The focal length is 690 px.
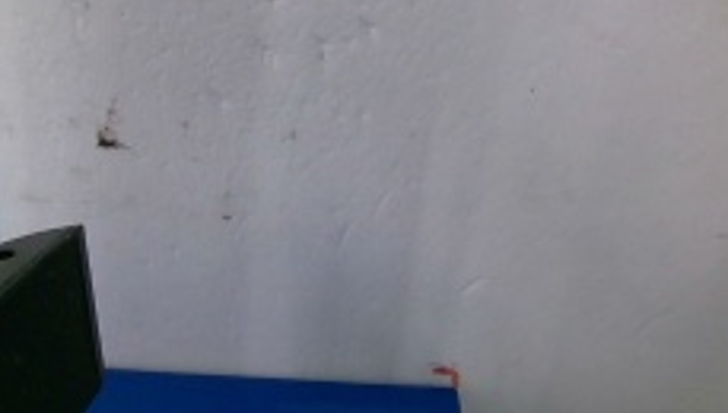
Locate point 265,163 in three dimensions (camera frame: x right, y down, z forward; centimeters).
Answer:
(-3.0, -1.3, 21.2)

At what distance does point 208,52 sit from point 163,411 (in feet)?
0.371

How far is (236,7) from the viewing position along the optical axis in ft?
0.649

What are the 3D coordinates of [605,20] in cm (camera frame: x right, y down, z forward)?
(6.8, -5.3, 19.8)

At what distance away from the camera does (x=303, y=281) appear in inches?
8.87

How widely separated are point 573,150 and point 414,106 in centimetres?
5.0

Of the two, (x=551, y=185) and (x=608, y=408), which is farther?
(x=608, y=408)

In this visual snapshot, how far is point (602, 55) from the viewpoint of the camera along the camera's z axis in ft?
0.660

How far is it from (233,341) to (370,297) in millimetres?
50

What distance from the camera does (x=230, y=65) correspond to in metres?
0.203

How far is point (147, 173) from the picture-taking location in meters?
0.214

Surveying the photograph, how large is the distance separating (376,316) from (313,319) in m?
0.021

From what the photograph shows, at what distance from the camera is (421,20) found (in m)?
0.199

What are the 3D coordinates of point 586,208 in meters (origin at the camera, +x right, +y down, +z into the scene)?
(0.069, 0.001, 0.216)

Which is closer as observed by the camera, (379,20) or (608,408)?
(379,20)

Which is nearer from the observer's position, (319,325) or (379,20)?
(379,20)

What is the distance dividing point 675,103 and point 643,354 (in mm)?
85

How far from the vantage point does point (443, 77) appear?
0.204 metres

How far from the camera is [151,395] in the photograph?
226 millimetres

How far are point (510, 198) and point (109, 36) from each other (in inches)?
5.05

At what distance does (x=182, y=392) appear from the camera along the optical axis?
0.228m
